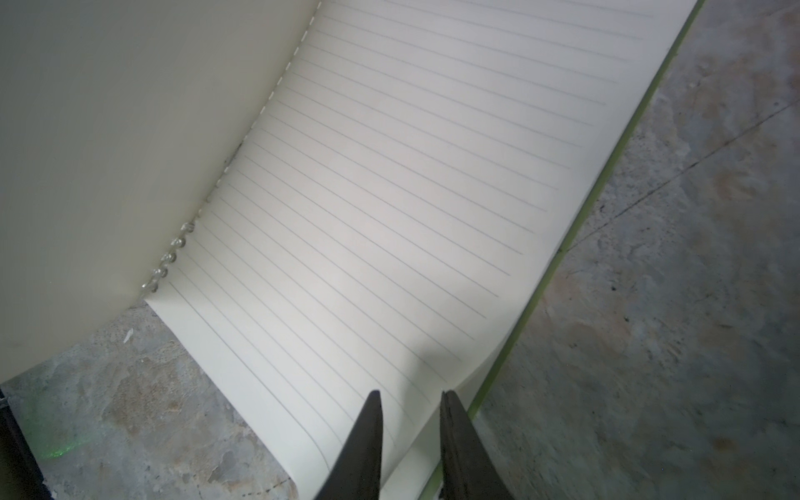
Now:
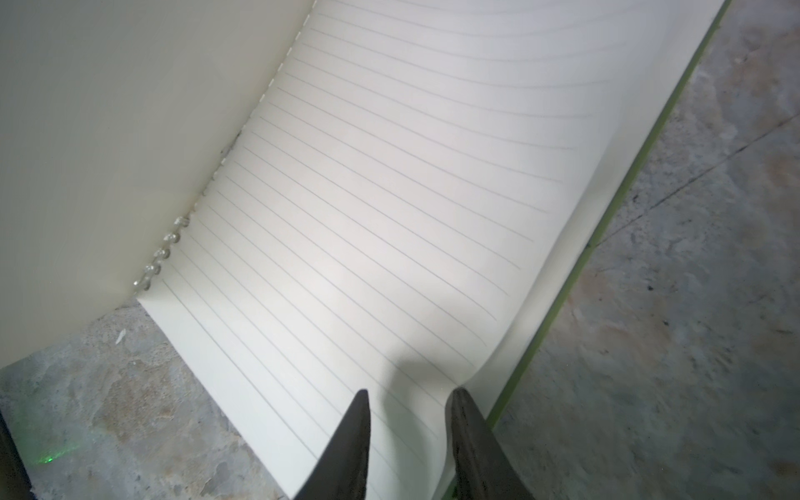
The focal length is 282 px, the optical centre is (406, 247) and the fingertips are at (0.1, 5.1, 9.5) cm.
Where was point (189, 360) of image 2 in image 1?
[197, 356]
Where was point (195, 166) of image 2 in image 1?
[200, 176]
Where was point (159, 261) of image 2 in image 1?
[166, 264]
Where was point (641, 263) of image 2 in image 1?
[606, 266]
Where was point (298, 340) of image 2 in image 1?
[298, 336]
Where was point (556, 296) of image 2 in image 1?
[531, 295]
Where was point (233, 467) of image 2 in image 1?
[238, 456]
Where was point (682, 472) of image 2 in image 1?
[637, 449]
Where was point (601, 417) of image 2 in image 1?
[570, 403]
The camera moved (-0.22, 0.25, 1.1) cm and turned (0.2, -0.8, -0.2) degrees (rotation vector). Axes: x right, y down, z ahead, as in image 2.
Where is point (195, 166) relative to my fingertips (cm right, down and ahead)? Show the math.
In image 1: (200, 176)
Lens distortion: small
With the camera's turn undone = (200, 176) rotated by (-0.2, 0.8, 0.2) degrees = (206, 177)
Shift in x = 206 − 195 = 11 px
Pixels from centre = 206 − 406 = -200 px
Depth = (focal length × move right − pixels from centre × move ahead) ÷ shift = (282 × (-0.22) − (-200) × 1.1) ÷ 11 = (-62.04 − (-220)) ÷ 11 = 157.96 ÷ 11 = 14.4 cm
Right of the camera ≈ -10.8 cm
Down from the camera ≈ -3.9 cm
From the fingertips = (right, down, depth) − fingertips = (-10.8, -3.9, 14.4) − (0.1, 5.1, 9.5) = (-10.9, -9.0, 4.9) cm
Between the fingers? no
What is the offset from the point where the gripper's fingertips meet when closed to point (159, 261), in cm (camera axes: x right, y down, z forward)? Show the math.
In image 1: (166, 264)
Lens distortion: small, but non-square pixels can throw off triangulation
Estimated depth ≈ 15.3 cm
Right of the camera = (x − centre x) × depth ÷ focal length = (159 − 406) × 15.3 ÷ 282 = -13.4 cm
Down from the camera = (y − centre y) × depth ÷ focal length = (261 − 247) × 15.3 ÷ 282 = 0.8 cm
From the fingertips = (right, down, depth) − fingertips = (-13.4, 0.8, 15.3) − (0.1, 5.1, 9.5) = (-13.5, -4.3, 5.8) cm
Between the fingers? no
